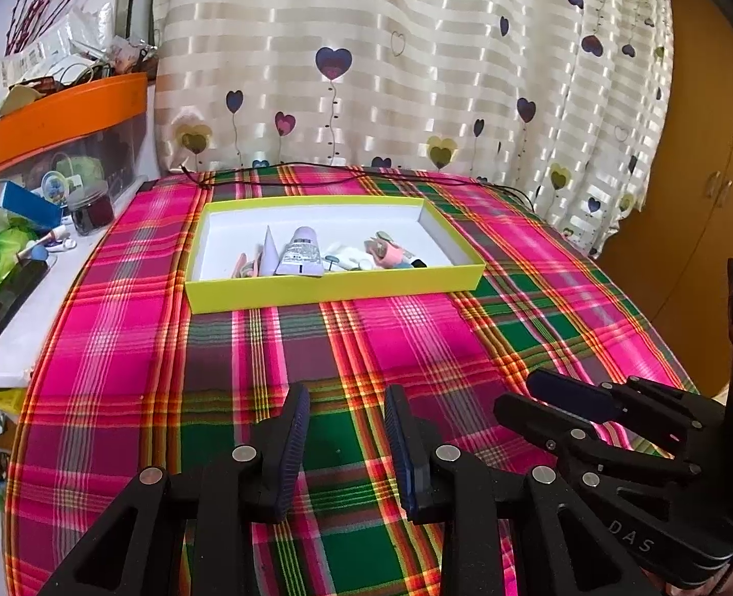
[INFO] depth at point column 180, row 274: 28 cm.
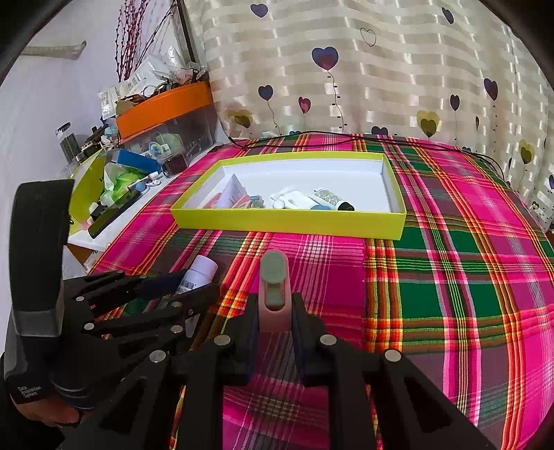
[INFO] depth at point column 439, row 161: 31 cm.
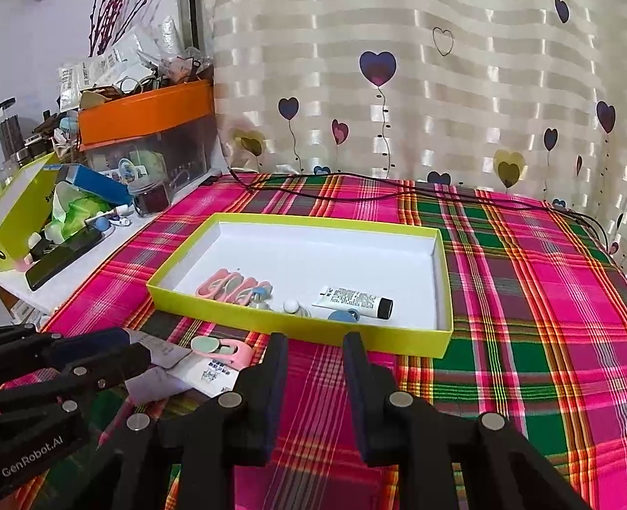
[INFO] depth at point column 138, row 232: 44 cm.
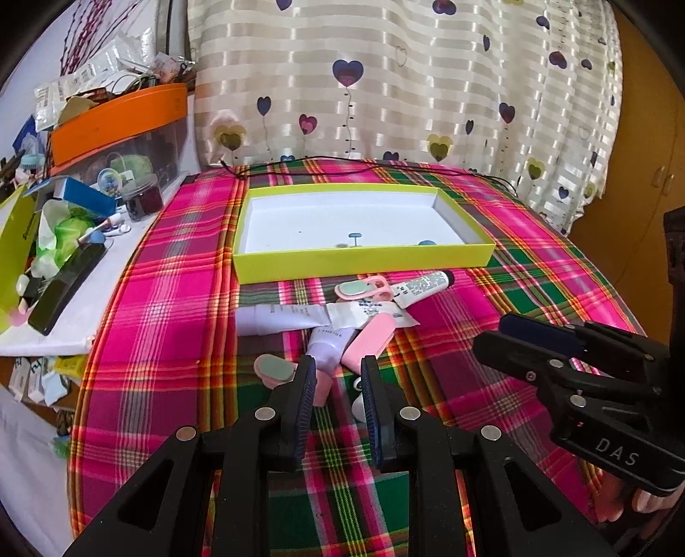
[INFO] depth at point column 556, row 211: 73 cm.
